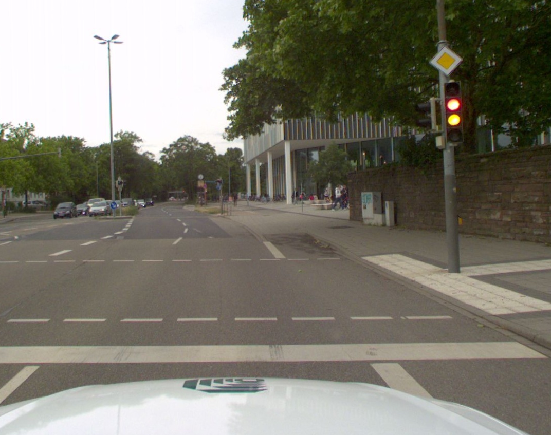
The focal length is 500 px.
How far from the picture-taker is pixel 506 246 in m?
12.3

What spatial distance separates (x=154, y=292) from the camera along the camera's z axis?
7.66 m

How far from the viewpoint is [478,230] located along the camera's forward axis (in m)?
14.9

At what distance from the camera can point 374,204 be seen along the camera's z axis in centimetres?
2083

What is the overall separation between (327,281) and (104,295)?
3744 millimetres

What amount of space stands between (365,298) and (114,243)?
11.2 m

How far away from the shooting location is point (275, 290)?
26.1ft

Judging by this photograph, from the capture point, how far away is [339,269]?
1026cm

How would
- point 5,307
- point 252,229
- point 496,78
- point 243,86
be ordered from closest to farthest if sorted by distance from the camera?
point 5,307 < point 496,78 < point 243,86 < point 252,229

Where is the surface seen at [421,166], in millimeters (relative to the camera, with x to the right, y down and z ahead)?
(4752, -1730, 17352)

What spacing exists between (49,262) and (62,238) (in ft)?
28.2

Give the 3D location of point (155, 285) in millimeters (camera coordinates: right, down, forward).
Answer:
(-2090, 1140, 8390)

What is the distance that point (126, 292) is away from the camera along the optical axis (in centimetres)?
765

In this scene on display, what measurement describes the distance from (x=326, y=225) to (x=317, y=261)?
10114 mm

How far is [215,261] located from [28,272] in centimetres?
407

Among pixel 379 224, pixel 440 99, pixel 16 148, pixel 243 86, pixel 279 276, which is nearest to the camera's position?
pixel 279 276

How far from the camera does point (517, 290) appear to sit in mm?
7633

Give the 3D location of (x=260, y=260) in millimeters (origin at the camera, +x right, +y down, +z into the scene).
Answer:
(-451, 1000, 11952)

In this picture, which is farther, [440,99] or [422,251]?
[440,99]

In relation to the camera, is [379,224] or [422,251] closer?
[422,251]

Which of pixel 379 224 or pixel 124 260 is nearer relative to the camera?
pixel 124 260

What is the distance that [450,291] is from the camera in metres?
7.93

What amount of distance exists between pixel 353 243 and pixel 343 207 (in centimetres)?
2139
